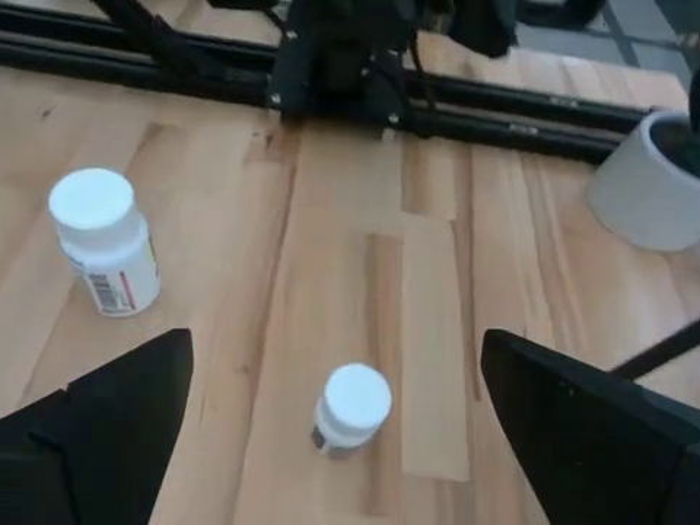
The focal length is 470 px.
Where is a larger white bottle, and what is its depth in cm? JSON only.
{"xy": [105, 241], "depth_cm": 25.4}
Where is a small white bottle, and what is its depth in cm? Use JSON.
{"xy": [349, 409], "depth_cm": 22.8}
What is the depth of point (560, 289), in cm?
36.4
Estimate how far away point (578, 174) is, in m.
0.441
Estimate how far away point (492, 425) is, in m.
0.299
